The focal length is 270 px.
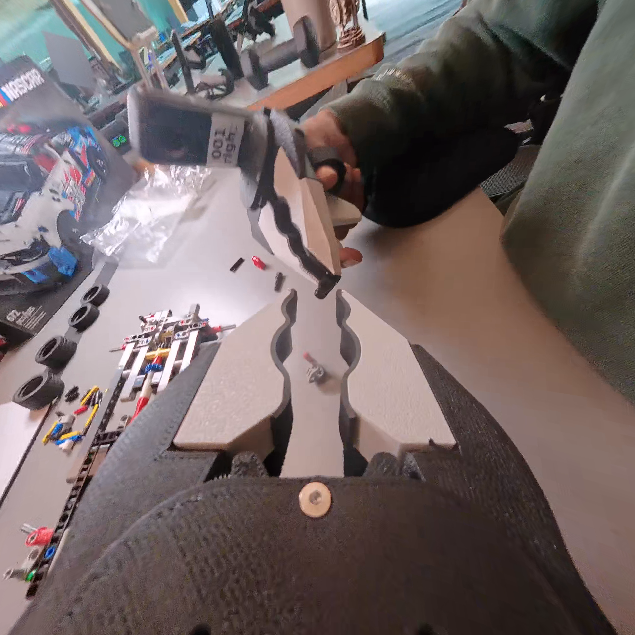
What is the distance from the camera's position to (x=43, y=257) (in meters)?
0.459

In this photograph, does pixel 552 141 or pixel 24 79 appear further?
pixel 24 79

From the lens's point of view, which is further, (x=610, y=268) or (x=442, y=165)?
(x=442, y=165)

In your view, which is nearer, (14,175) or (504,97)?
(504,97)

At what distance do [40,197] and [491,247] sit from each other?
0.674 m

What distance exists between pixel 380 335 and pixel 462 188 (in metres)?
0.256

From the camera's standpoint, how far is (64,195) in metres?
0.479

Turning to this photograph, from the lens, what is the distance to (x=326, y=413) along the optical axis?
206mm

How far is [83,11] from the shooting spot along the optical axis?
3853 millimetres

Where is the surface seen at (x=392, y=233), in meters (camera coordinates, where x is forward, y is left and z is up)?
(0.287, -0.081, 0.091)

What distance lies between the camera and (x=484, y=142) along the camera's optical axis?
0.288m

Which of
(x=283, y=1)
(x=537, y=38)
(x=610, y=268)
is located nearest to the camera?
(x=610, y=268)

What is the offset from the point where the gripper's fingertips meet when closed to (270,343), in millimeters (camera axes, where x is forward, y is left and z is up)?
(-59, 17, -24)

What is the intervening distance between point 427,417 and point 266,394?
4.4 cm

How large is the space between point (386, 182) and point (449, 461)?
318mm

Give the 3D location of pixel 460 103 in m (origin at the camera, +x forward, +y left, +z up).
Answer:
(0.282, -0.151, 0.227)

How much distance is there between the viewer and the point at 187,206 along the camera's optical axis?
47.4cm

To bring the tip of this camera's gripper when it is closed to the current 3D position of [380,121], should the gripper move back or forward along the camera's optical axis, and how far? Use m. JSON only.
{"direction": "forward", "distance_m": 0.111}

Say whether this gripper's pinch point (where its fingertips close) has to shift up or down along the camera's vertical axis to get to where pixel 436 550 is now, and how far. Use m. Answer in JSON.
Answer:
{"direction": "down", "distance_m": 0.053}

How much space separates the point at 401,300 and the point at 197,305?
21.5cm

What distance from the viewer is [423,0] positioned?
9.622 ft

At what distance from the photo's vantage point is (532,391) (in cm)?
16.7

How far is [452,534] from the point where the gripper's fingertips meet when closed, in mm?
121

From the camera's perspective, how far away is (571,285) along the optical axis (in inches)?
6.43

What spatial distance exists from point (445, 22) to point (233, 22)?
1115mm

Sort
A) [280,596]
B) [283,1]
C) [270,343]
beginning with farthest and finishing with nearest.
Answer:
[283,1]
[270,343]
[280,596]

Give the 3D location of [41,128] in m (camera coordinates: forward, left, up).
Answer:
(0.451, 0.467, 0.320)
